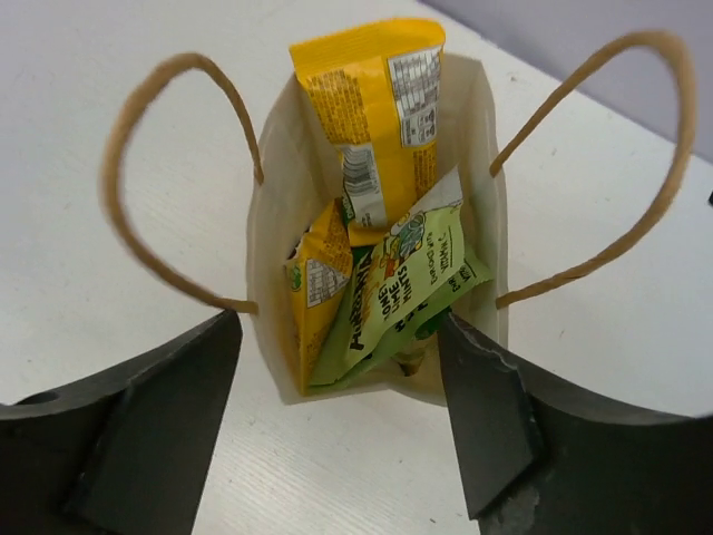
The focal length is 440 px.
Question: Moving forward 3 centimetres along where it's aimed, does the hand stay short of the pinched green pack near (419, 255)?
Answer: yes

Question: Lateral shift needed to align the end effector with the pinched green pack near (419, 255)? [centimeters] Positive means right.
Answer: 3.3

